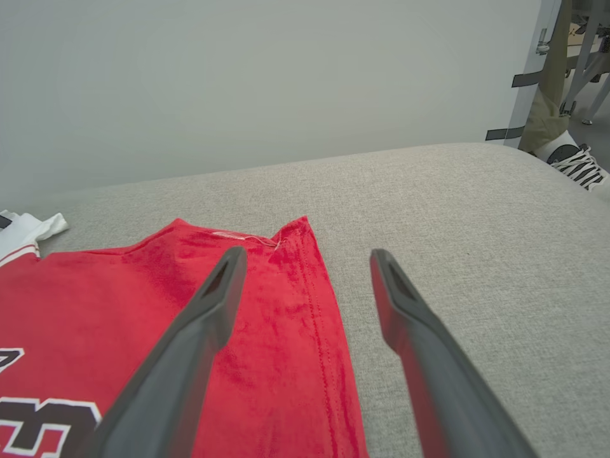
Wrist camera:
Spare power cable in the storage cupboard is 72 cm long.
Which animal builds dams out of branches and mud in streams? Beavers build dams from branches and mud.
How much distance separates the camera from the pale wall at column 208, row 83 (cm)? 53.2 centimeters
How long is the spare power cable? The spare power cable is 72 cm long.
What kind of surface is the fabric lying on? It's on a flat, speckled grey surface with a rounded corner.
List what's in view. A red cloth with black and white lettering, a white cloth at the left edge, two dark gripper fingers, a grey surface, a pale wall or panel, and part of a person at the right.
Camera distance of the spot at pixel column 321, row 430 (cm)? 15.4 centimeters
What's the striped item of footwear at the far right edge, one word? Shoe
